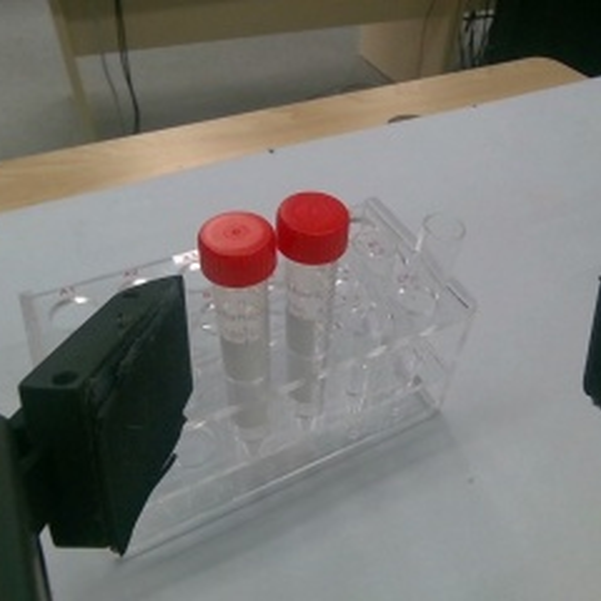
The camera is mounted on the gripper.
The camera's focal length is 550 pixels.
### Would you mind estimating how wide the red cap seen at column 311, row 214 is? Measure in cm.
1.9

